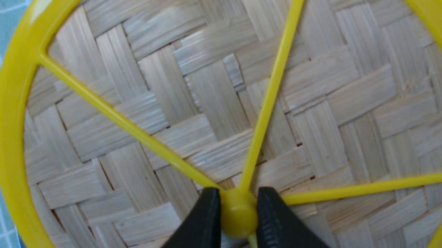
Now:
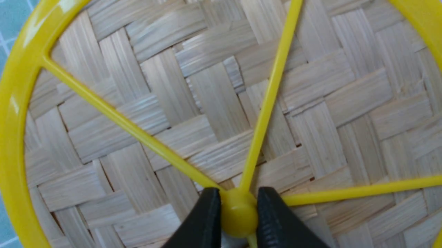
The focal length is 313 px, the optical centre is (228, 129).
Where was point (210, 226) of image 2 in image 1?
on the gripper
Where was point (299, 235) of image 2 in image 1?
on the gripper
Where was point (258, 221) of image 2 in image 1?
on the gripper
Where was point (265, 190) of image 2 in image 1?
on the gripper
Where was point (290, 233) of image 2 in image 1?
on the gripper
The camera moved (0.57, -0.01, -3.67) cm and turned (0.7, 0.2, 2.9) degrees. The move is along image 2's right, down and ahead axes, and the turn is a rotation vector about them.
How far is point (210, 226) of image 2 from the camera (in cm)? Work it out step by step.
Match in image 1: it moves with the camera, so can't triangulate
Estimated depth ~ 8.8 cm
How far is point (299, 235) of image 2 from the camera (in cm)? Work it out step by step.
Match in image 1: it moves with the camera, so can't triangulate
Estimated depth ~ 8.1 cm
